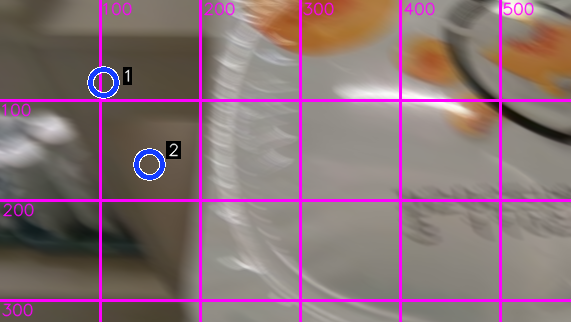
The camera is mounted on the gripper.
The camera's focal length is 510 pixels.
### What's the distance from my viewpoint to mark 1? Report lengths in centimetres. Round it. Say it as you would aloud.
Forty-seven centimetres.

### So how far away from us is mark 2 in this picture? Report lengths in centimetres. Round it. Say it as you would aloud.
Sixty-five centimetres.

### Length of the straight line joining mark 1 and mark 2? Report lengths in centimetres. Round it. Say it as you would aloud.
Twenty centimetres.

